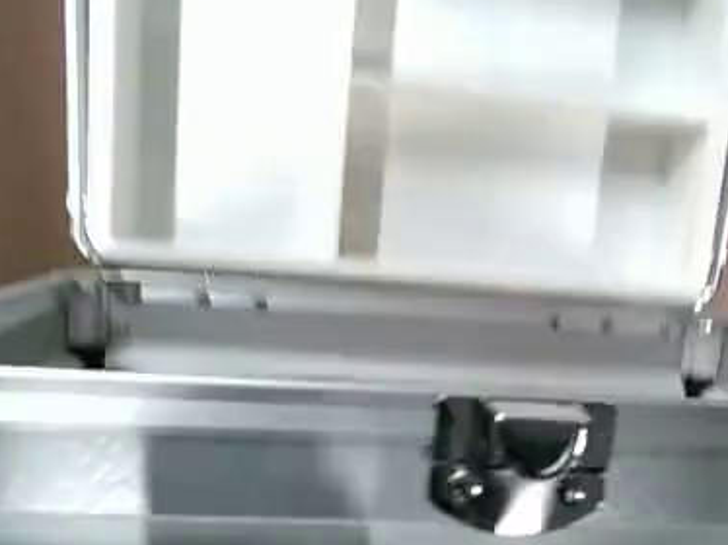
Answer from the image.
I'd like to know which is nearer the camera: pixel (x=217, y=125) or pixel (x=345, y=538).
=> pixel (x=345, y=538)
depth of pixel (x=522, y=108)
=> 30.7 centimetres
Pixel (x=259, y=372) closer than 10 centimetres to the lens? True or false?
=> false
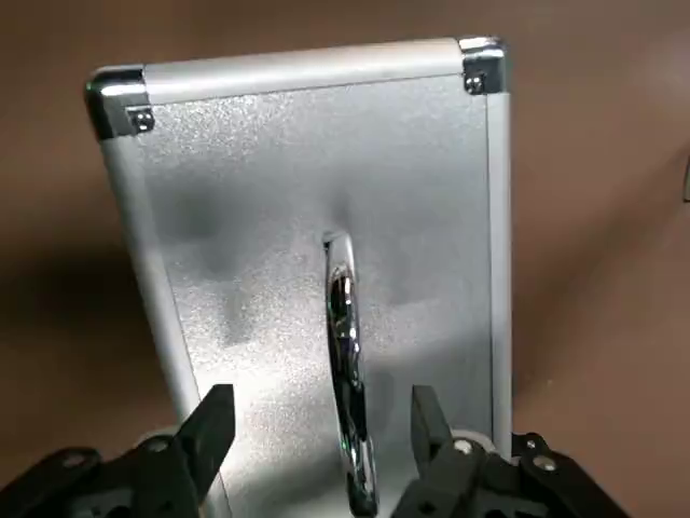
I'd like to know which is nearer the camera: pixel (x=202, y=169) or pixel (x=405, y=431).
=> pixel (x=202, y=169)
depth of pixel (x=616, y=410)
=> 42.6 centimetres
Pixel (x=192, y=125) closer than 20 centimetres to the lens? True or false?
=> true
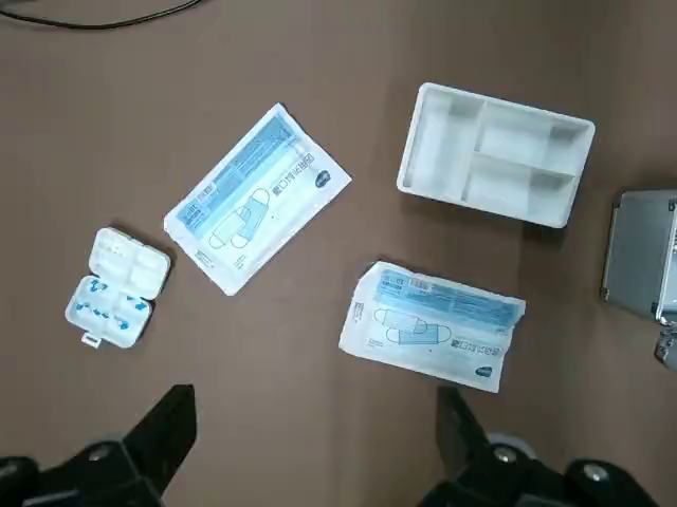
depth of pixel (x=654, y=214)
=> 48.9 centimetres
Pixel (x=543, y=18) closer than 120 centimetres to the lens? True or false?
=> true
